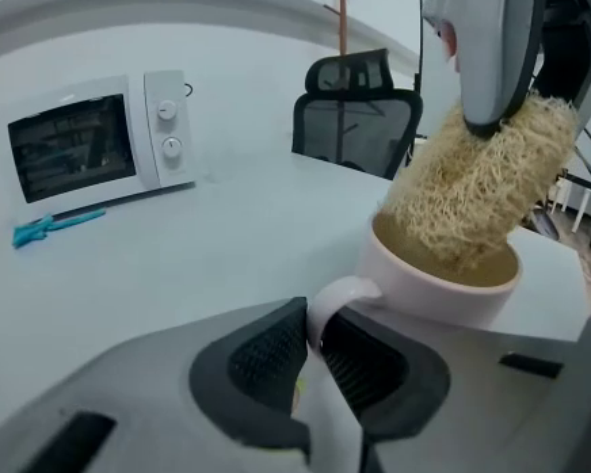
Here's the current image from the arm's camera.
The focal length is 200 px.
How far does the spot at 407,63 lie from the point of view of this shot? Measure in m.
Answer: It's roughly 1.154 m from the lens.
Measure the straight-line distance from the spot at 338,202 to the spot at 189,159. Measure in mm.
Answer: Close to 325 mm.
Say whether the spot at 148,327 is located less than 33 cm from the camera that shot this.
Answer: Yes.
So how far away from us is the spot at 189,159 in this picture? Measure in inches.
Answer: The spot at 189,159 sits about 15.5 in away.
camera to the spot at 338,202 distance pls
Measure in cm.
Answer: I'd say 35.9 cm.
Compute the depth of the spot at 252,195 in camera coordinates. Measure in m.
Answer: I'd estimate 0.394 m.
